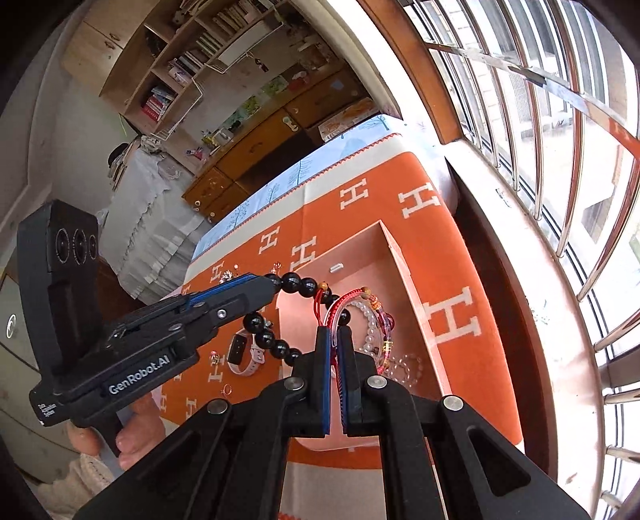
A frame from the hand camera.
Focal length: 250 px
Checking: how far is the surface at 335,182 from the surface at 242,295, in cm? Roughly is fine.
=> About 31 cm
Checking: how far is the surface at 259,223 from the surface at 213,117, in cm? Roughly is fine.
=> About 146 cm
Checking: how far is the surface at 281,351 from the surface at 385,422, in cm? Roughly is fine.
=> About 12 cm
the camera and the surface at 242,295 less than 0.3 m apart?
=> Yes
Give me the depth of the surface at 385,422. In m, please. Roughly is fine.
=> About 0.06 m
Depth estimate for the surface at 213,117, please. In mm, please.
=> About 1311 mm
